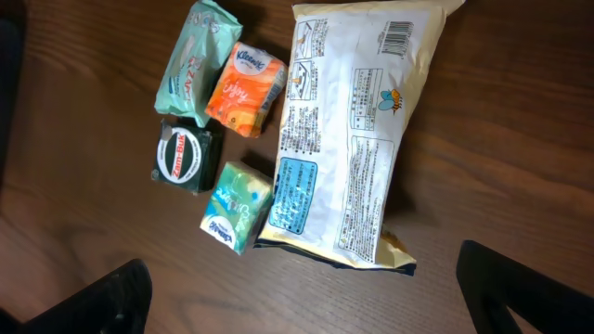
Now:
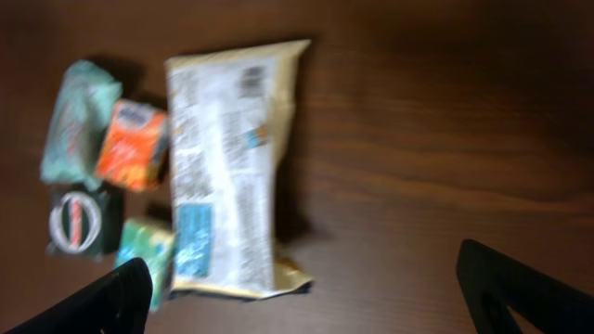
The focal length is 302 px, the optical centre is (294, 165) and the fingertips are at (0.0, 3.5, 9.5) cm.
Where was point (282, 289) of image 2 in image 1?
[383, 265]
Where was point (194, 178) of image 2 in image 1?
[304, 133]
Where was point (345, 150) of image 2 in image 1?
[474, 132]
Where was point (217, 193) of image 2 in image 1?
[326, 153]
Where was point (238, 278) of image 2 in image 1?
[336, 242]
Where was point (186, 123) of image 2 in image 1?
[305, 75]
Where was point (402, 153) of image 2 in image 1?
[547, 147]
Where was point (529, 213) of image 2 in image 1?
out of view
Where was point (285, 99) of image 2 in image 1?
[424, 64]
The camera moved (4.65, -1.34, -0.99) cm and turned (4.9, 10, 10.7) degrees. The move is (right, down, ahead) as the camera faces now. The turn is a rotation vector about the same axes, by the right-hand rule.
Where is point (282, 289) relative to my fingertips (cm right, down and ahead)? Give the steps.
Same point in image 1: (383, 265)
Lens distortion: small
Corrected for the turn = (383, 265) rotated by (-4.9, -10, -10.7) degrees = (349, 276)
Parallax in x = 349 − 282 = 67 px
Pixels from centre = 349 − 294 = 55 px
Depth = (focal length × move right − pixels from centre × move ahead) / parallax = (302 × 4.65 − 55 × (-0.99)) / 67 = (1404.3 − (-54.45)) / 67 = 1458.75 / 67 = 21.8 cm
Right of the camera = (x − centre x) × depth / focal length = (282 − 294) × 21.8 / 302 = -0.9 cm
Down from the camera = (y − centre y) × depth / focal length = (289 − 165) × 21.8 / 302 = 9.0 cm
Offset = (right, down, depth) − fingertips = (-0.9, 9.0, 21.8) − (0.0, 3.5, 9.5) = (-0.9, 5.5, 12.3) cm
Between the fingers? no
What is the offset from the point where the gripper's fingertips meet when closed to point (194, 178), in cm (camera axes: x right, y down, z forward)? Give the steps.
Same point in image 1: (304, 133)
Lens distortion: small
Corrected for the turn = (304, 133) rotated by (-4.9, -10, -10.7) degrees = (248, 162)
Parallax in x = 248 − 194 = 54 px
Pixels from centre = 248 − 294 = -46 px
Depth = (focal length × move right − pixels from centre × move ahead) / parallax = (302 × 4.65 − (-46) × (-0.99)) / 54 = (1404.3 − 45.54) / 54 = 1358.76 / 54 = 25.2 cm
Right of the camera = (x − centre x) × depth / focal length = (194 − 294) × 25.2 / 302 = -8.3 cm
Down from the camera = (y − centre y) × depth / focal length = (178 − 165) × 25.2 / 302 = 1.1 cm
Offset = (right, down, depth) − fingertips = (-8.3, 1.1, 25.2) − (0.0, 3.5, 9.5) = (-8.3, -2.4, 15.7) cm
Between the fingers? no
